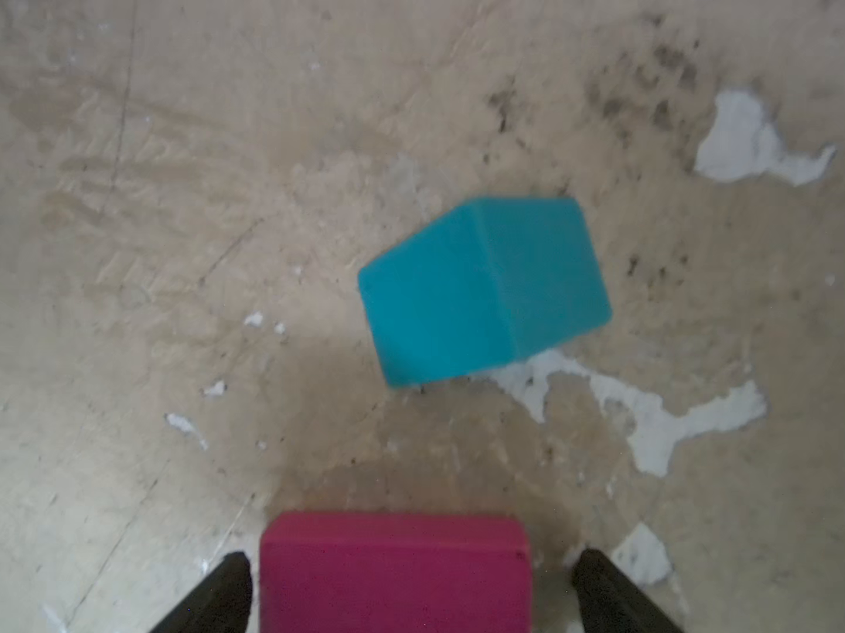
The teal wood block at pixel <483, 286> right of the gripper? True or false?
True.
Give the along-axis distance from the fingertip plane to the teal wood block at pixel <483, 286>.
Roughly 0.8 centimeters.
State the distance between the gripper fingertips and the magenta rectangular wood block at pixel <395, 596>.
Roughly 0.8 centimeters.
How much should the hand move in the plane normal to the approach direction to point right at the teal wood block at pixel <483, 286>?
1.4 centimeters to the right, 6.4 centimeters up.
